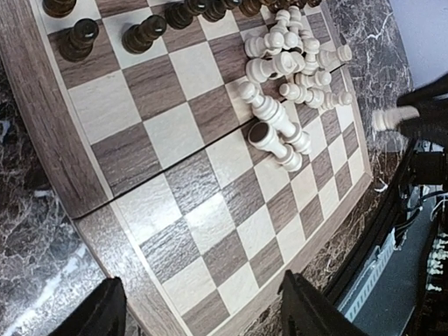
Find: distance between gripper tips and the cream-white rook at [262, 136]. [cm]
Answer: About 11.4 cm.
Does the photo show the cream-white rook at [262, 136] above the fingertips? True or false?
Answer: True.
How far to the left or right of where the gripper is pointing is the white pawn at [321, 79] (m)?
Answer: 0.091 m to the right.
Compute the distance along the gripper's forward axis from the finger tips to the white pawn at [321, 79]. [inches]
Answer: About 5.7 in.
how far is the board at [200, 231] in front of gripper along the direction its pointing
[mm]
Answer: About 72 mm.
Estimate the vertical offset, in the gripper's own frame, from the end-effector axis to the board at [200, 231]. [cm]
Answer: 3.7 cm down.
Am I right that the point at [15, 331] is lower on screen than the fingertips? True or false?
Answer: True.
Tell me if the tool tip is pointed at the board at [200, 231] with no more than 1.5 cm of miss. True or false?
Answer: False.
